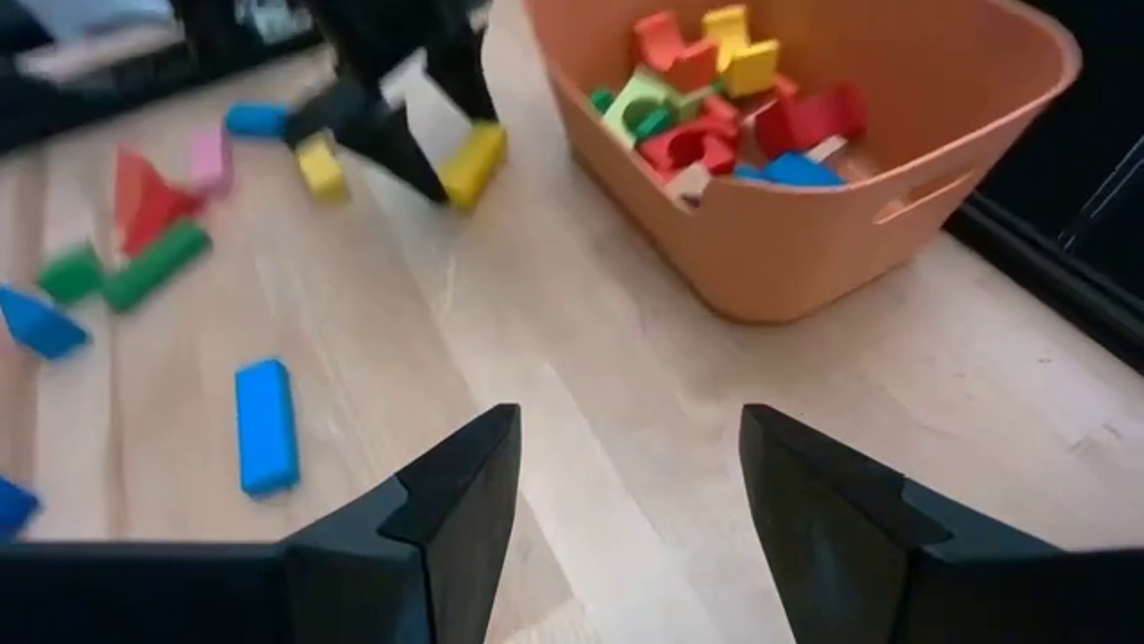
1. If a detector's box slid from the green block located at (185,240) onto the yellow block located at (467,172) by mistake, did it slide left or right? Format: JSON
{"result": "right"}
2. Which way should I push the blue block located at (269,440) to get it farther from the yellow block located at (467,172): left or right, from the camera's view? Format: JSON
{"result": "left"}
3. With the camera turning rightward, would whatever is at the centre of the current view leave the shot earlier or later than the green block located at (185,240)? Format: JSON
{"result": "later"}
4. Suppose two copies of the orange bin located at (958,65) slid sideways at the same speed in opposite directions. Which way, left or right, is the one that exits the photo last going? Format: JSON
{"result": "left"}
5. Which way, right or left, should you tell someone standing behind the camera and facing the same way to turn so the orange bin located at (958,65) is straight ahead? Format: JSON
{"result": "right"}
